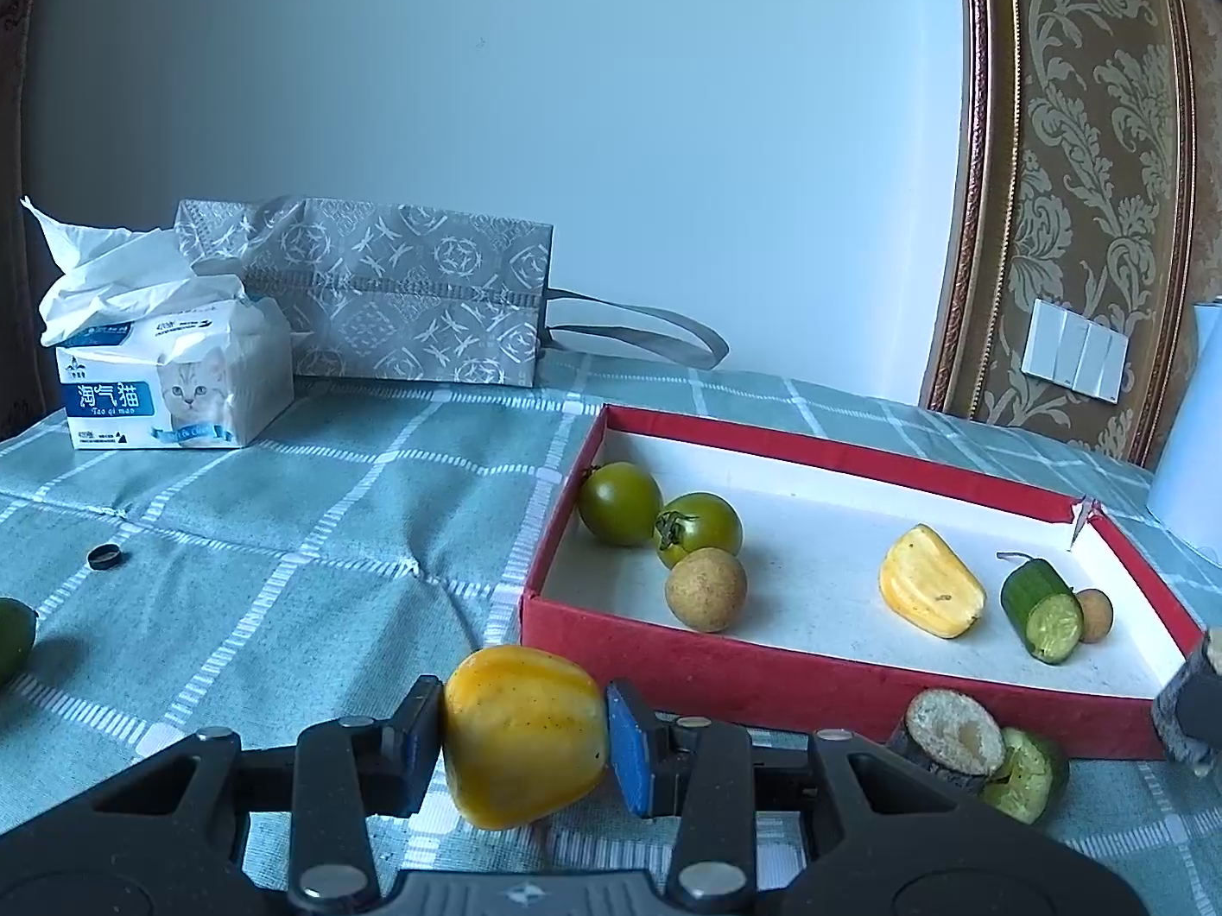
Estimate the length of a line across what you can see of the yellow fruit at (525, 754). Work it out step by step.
Physical size: about 3.9 cm
Edges: (525, 647), (525, 823)
Apparent size = 823 - 647 = 176 px
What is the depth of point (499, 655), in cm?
14.1
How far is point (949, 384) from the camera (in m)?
0.572
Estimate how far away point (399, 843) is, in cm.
14.6
